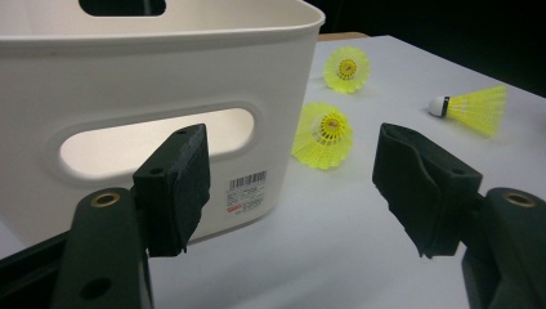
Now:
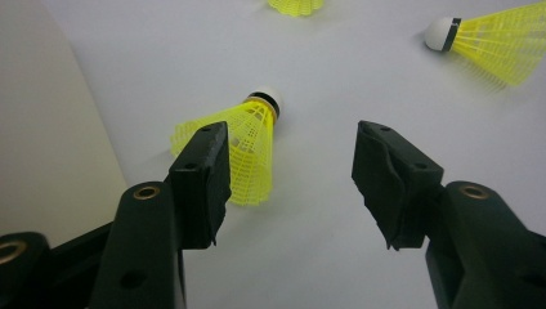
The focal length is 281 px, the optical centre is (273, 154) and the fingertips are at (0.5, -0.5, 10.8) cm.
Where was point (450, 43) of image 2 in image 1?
[445, 110]
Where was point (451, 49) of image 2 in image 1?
[447, 115]
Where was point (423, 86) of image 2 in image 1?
[432, 132]
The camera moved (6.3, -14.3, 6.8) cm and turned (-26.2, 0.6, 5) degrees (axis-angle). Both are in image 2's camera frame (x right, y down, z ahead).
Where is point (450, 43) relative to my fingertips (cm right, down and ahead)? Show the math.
Same point in image 1: (445, 110)
Lens distortion: small
Corrected for the turn = (445, 110) rotated by (26.2, -0.6, -5) degrees = (467, -62)
Disparity in y = -62 - 43 = -105 px
Pixels from centre = -62 - 154 = -216 px
Depth = (focal length × move down - pixels from centre × move ahead) / disparity = (281 × (-14.3) - (-216) × 6.8) / (-105) = (-4018.3 - (-1468.8)) / (-105) = -2549.5 / (-105) = 24.3 cm
Right of the camera ≈ 15.5 cm
Down from the camera ≈ -9.8 cm
From the fingertips = (right, down, depth) - fingertips = (15.5, -9.8, 24.3) - (0.5, -0.5, 10.8) = (15.0, -9.3, 13.5) cm
Between the fingers? no
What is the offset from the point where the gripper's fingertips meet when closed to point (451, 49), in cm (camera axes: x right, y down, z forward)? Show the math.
Same point in image 1: (447, 115)
Lens distortion: small
Corrected for the turn = (447, 115) rotated by (26.2, -0.6, -5) degrees = (468, -55)
Disparity in y = -55 - 49 = -104 px
Pixels from centre = -55 - 154 = -209 px
Depth = (focal length × move down - pixels from centre × move ahead) / disparity = (281 × (-14.3) - (-209) × 6.8) / (-104) = (-4018.3 - (-1421.2)) / (-104) = -2597.1 / (-104) = 25.0 cm
Right of the camera ≈ 16.1 cm
Down from the camera ≈ -9.5 cm
From the fingertips = (right, down, depth) - fingertips = (16.1, -9.5, 25.0) - (0.5, -0.5, 10.8) = (15.6, -9.0, 14.2) cm
Between the fingers? no
